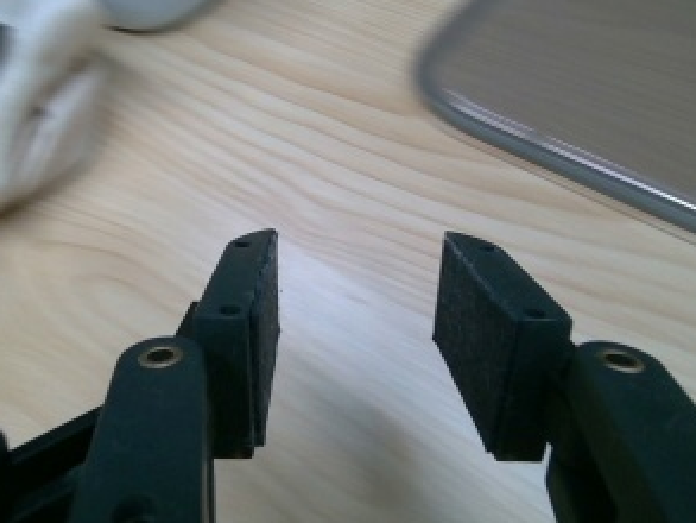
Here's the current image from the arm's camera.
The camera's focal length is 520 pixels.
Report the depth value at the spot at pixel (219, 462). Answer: 122 millimeters
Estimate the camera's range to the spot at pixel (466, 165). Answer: 180 millimeters
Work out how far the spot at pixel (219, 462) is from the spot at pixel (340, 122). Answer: 124 millimeters
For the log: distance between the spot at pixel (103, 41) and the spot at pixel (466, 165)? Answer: 162 millimeters
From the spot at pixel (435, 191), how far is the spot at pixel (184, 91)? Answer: 106 millimeters
